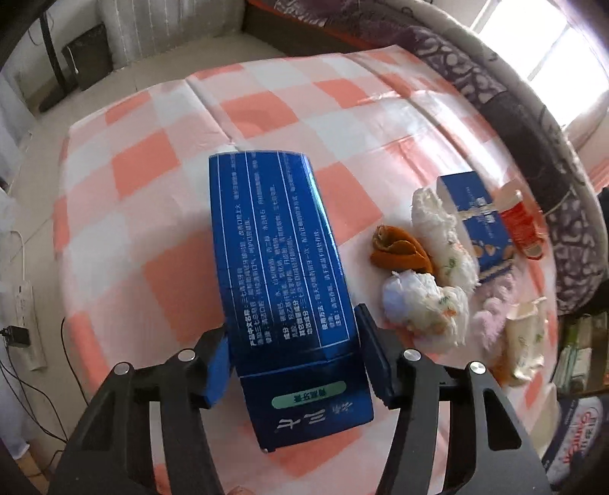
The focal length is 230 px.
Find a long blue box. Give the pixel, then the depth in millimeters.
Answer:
(282, 246), 103 millimeters

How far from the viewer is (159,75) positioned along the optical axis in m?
0.55

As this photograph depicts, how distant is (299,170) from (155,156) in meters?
0.12

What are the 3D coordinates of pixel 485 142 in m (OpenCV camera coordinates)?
(0.308, -0.182, 0.265)

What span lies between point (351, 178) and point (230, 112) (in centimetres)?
12.2

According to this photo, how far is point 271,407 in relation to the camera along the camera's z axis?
8.3 cm

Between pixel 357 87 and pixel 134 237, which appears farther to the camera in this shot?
pixel 357 87

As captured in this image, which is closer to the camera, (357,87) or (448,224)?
(448,224)

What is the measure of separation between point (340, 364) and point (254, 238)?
0.07 meters

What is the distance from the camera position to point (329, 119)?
0.19m

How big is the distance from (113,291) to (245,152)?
118mm

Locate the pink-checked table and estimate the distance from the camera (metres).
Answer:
(153, 164), 0.145 metres

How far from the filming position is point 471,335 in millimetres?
150

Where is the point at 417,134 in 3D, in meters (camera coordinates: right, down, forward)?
(0.132, -0.133, 0.217)

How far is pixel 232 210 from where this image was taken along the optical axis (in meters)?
0.10

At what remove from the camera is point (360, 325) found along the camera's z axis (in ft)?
0.33

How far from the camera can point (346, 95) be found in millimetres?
216

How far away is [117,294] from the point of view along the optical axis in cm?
11.2

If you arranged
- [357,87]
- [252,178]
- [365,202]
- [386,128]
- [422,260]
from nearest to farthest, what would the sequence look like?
[252,178]
[422,260]
[365,202]
[386,128]
[357,87]

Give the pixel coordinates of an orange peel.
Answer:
[400, 252]
